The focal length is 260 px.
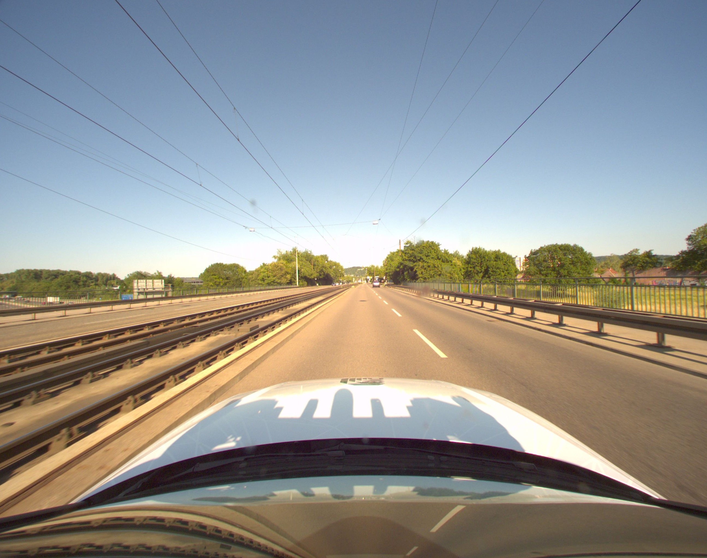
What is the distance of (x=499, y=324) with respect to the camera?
895 cm

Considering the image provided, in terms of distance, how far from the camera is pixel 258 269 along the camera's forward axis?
79.2 m

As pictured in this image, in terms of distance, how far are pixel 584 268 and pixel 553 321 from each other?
8400 cm

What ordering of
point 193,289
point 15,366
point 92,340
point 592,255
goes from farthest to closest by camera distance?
1. point 592,255
2. point 193,289
3. point 92,340
4. point 15,366

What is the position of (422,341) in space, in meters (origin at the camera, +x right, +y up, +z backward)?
(1.62, -1.59, -6.65)

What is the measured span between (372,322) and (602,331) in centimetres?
652

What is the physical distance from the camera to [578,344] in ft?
20.1

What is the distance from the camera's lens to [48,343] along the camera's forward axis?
6.74 m

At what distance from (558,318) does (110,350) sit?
12.7m

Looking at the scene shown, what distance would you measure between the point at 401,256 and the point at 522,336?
187ft

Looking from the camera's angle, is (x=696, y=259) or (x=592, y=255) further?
(x=696, y=259)

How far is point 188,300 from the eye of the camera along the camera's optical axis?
25030 millimetres

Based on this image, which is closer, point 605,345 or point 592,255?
point 605,345

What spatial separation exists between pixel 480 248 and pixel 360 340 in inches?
3215

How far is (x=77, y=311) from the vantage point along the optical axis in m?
16.8

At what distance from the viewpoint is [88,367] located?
4.94 meters

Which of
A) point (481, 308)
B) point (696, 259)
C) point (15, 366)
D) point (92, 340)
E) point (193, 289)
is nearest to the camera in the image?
point (15, 366)

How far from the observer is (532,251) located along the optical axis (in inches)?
3027

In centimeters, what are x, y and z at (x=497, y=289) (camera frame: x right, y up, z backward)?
(973, -82, -1847)

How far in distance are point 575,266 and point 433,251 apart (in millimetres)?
38367

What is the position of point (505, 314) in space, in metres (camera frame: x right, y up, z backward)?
(5.93, -1.47, -10.69)

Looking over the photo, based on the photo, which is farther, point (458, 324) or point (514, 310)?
point (514, 310)

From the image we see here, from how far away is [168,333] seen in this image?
293 inches
